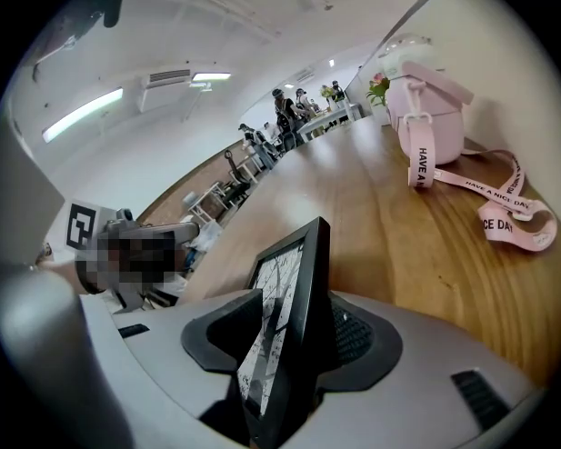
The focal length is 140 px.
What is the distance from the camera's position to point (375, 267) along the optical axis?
9.8 cm

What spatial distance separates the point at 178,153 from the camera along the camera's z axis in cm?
279.3

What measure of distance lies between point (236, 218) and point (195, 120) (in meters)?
4.661

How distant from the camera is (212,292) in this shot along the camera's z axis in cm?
20.4

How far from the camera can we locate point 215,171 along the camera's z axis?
3561mm

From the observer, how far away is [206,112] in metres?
3.290

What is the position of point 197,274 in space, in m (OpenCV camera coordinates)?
(-0.193, 0.115, 0.285)

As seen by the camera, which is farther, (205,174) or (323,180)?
(205,174)

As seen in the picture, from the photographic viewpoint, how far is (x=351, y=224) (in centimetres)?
14.5

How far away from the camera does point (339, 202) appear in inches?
7.23

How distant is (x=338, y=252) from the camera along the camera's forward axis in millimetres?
131

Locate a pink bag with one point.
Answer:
(432, 103)

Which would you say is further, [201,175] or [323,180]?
[201,175]

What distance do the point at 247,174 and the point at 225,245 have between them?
164.95 inches

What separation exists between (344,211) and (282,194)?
18.4cm

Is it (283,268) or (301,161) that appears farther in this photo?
(301,161)

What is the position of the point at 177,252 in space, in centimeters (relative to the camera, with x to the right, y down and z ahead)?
(-15.0, 4.0, 17.3)

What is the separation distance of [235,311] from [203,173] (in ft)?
13.358
